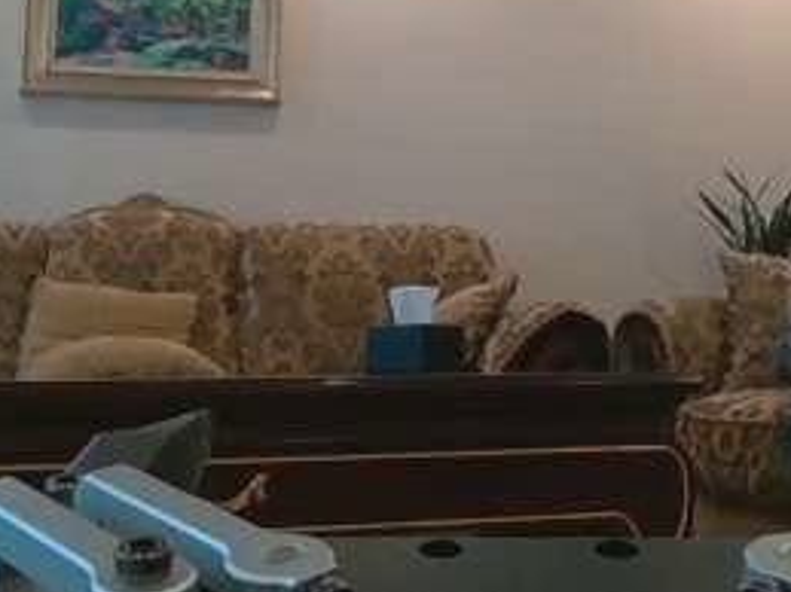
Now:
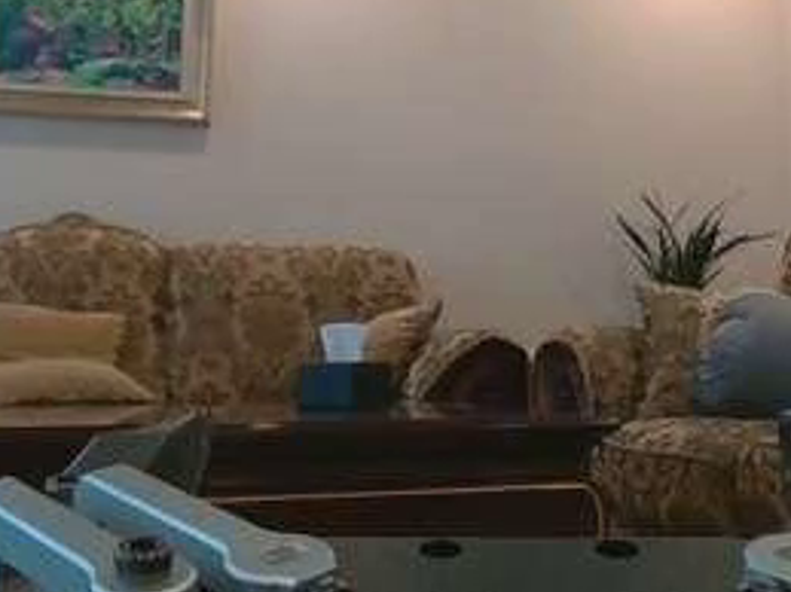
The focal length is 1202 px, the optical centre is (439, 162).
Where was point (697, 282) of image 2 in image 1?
[785, 253]
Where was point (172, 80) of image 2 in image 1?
[241, 61]
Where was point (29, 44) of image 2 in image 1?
[98, 26]
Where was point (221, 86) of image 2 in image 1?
[290, 66]
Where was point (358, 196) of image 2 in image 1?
[432, 175]
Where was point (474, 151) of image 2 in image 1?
[550, 127]
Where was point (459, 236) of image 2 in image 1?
[536, 214]
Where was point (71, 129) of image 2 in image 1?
[142, 111]
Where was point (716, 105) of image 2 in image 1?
out of view
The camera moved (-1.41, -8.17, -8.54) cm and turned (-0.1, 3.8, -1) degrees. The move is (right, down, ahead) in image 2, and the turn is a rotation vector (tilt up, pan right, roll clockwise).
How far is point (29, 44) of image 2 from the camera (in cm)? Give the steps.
Same point in image 1: (98, 26)
Lens distortion: small
Without the rotation = (98, 26) rotated by (0.1, -3.8, 1) degrees = (13, 14)
Parallax in y = 14 − 44 = -30 px
Pixels from centre = 14 − 162 = -148 px
Depth = (focal length × move down − pixels from centre × move ahead) ÷ parallax = (1202 × (-8.17) − (-148) × (-8.54)) ÷ (-30) = (-9820.34 − 1263.92) ÷ (-30) = -11084.26 ÷ (-30) = 369.5 cm
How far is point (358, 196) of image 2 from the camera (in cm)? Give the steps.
Same point in image 1: (432, 175)
Lens distortion: small
Without the rotation = (432, 175) rotated by (0.1, -3.8, 1) degrees = (352, 172)
Parallax in y = 172 − 196 = -24 px
Pixels from centre = 172 − 162 = 10 px
Depth = (focal length × move down − pixels from centre × move ahead) ÷ parallax = (1202 × (-8.17) − 10 × (-8.54)) ÷ (-24) = (-9820.34 − (-85.4)) ÷ (-24) = -9734.94 ÷ (-24) = 405.6 cm
